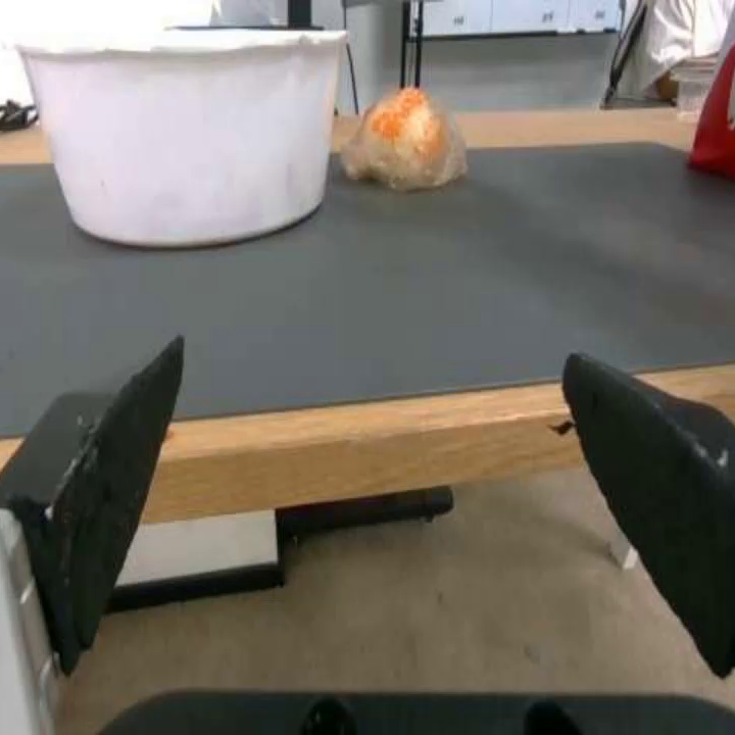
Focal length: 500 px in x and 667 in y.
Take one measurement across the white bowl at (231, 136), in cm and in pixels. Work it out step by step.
Actual size ~ 18.5 cm
Edge pixels: (49, 142), (331, 133)
Size in the image = sqrt((331 - 49)**2 + (142 - 133)**2) = 282 px
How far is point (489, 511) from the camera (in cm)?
129.6
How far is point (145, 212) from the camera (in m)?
0.310
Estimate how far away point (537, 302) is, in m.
0.277
